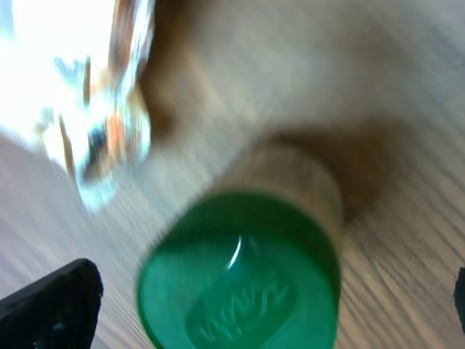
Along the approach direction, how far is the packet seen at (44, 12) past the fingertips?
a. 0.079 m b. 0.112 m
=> a
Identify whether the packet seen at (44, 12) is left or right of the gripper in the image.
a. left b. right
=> a
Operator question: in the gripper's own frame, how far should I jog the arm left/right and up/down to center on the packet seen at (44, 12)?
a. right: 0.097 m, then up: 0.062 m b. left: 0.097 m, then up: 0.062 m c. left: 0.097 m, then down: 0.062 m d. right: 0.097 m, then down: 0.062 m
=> b
